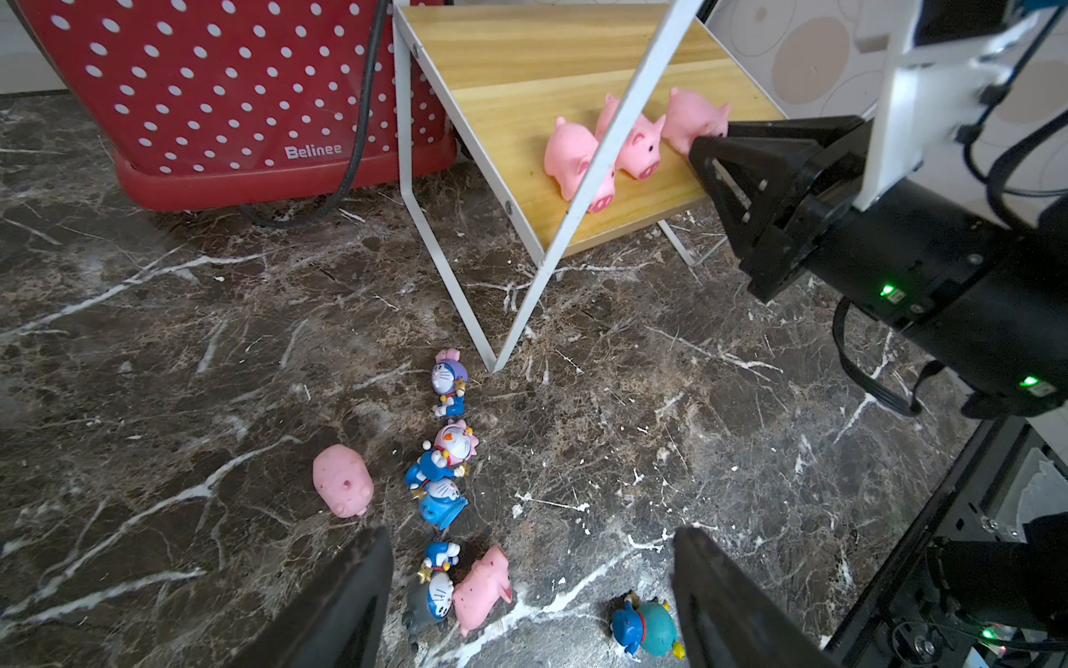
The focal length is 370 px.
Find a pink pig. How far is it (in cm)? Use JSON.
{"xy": [573, 142], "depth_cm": 20.2}
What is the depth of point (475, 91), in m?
0.235
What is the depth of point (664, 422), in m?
0.362
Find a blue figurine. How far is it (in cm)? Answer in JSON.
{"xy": [439, 497], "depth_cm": 25.8}
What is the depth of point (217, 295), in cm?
30.1
